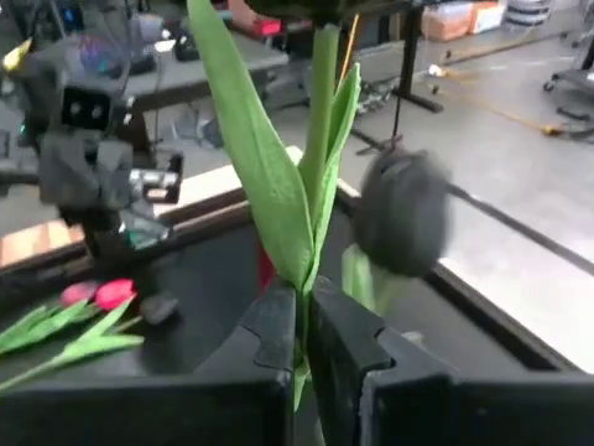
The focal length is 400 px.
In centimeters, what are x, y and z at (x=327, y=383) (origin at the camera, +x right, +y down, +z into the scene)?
(0.6, 3.2, 8.0)

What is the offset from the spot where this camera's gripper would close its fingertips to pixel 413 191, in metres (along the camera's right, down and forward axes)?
(0.034, -0.029, 0.022)

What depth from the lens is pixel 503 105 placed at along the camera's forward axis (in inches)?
122.74

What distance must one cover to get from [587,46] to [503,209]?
2226mm

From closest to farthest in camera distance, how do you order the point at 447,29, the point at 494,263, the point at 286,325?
the point at 286,325 → the point at 494,263 → the point at 447,29

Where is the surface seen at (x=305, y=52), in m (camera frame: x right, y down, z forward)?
(0.052, -1.214, 2.866)

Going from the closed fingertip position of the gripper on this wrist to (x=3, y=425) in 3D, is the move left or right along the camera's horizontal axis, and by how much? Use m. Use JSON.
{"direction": "left", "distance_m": 0.029}

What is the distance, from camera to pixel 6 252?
60.8cm

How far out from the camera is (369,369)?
0.200 ft

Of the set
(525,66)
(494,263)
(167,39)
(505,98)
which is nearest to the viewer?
(167,39)

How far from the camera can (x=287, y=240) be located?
10.1 centimetres

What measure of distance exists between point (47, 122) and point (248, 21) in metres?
1.999

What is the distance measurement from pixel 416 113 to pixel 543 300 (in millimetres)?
1832

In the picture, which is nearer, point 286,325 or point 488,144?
point 286,325

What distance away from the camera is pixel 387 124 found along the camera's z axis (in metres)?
2.894

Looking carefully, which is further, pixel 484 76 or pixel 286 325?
pixel 484 76

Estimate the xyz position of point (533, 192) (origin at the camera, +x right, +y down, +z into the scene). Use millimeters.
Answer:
(1252, -162, 2207)

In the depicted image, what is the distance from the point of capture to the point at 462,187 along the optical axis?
225.6 centimetres

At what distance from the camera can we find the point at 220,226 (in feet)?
2.111

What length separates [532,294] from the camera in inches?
64.36

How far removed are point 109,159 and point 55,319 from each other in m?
0.255

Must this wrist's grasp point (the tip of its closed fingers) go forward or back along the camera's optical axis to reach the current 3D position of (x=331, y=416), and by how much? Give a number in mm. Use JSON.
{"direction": "back", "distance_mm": 30}

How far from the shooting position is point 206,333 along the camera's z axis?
1.578 feet

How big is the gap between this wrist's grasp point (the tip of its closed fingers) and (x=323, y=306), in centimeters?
2.6

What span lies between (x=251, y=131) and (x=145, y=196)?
1.068 ft

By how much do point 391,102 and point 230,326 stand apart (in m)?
3.023

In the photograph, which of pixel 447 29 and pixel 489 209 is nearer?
pixel 489 209
